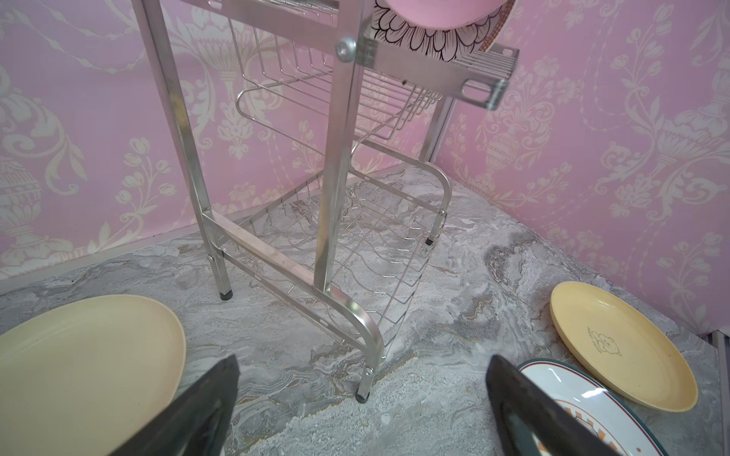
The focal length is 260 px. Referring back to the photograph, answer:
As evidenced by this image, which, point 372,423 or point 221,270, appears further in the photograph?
point 221,270

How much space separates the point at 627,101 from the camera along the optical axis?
1.669 ft

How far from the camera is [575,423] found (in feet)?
0.21

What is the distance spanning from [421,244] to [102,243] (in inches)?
21.58

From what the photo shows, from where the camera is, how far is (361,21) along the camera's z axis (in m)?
0.12

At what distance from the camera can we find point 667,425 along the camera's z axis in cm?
35.4

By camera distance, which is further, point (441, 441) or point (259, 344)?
point (259, 344)

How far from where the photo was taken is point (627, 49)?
1.604 ft

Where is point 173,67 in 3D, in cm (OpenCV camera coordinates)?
(-14.6, -11.2, 19.7)

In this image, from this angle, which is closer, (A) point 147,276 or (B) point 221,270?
(B) point 221,270

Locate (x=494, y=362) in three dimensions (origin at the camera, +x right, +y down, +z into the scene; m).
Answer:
(0.048, 0.047, 0.093)

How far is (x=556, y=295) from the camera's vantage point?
1.506ft

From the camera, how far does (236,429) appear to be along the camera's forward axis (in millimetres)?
268

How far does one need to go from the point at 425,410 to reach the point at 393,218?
13.76 inches

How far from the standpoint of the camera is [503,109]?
2.220 feet

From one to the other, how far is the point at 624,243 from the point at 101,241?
3.311ft

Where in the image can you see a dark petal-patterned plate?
(418, 39)

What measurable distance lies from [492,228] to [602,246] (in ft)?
0.83
